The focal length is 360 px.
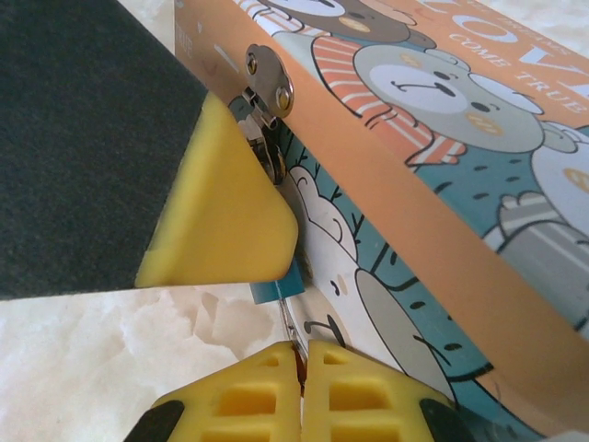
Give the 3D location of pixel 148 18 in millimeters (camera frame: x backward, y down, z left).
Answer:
(-326, -187, 133)

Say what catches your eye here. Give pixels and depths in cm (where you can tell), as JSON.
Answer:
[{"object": "box", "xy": [442, 184], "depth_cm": 5.2}, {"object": "key", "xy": [292, 333]}]

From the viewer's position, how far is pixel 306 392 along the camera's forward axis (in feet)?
0.22

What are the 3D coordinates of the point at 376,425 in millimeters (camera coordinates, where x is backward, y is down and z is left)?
(-58, 33, -13)

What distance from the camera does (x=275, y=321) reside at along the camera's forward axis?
0.547ft

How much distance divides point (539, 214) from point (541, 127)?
0.105 feet

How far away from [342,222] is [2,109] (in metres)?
0.06

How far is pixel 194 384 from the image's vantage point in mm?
70

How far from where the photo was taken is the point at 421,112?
2.59 inches

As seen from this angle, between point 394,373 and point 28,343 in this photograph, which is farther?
point 28,343

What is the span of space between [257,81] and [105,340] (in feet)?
0.49

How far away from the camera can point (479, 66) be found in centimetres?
9.1

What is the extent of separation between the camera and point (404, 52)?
0.283 ft

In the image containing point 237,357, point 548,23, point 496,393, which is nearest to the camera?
point 496,393

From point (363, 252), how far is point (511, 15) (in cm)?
27.7

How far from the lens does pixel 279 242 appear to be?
80 millimetres

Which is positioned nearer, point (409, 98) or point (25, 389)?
point (409, 98)

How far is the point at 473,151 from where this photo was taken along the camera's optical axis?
60mm
